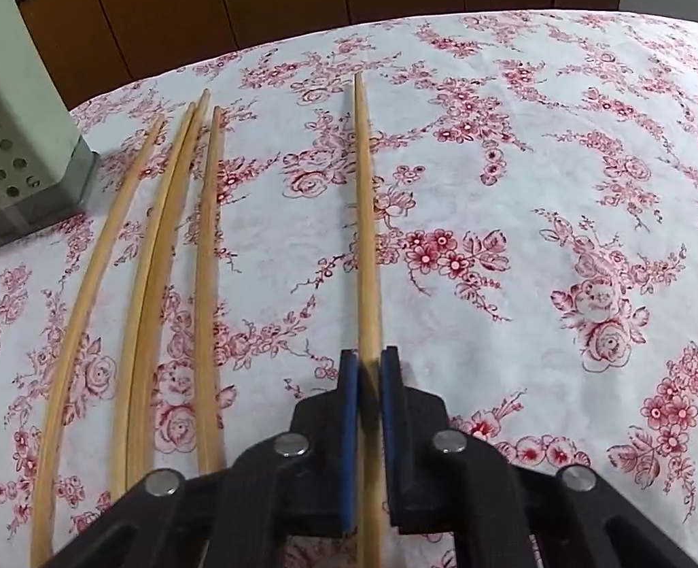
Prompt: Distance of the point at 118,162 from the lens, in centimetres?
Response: 22.1 centimetres from the camera.

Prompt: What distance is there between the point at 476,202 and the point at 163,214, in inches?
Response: The distance is about 5.6 inches.

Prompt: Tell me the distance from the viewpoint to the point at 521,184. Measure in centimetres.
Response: 16.8 centimetres.

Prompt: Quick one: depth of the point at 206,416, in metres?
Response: 0.124 metres.

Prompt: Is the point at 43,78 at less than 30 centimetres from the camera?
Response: yes

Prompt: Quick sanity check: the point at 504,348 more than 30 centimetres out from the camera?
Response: no

